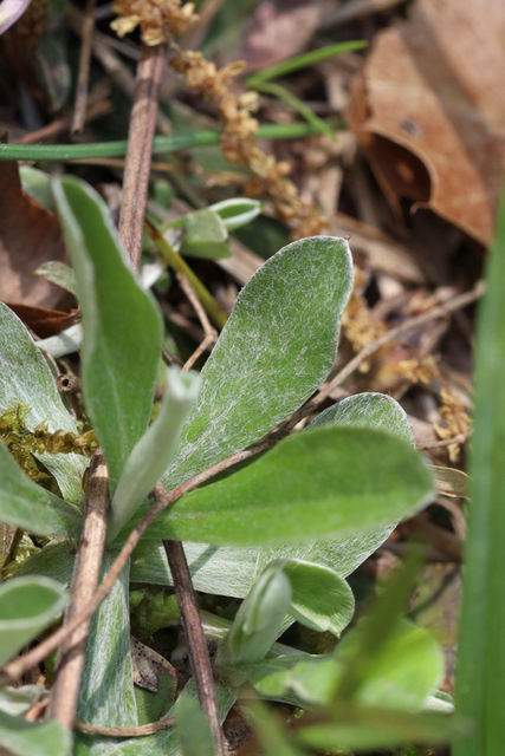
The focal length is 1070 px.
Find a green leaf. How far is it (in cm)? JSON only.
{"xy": [110, 325], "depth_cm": 9.7}
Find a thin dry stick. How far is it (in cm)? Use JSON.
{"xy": [82, 593], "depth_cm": 9.9}
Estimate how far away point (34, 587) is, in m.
0.090
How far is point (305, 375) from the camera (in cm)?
11.4
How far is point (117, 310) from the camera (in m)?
0.096
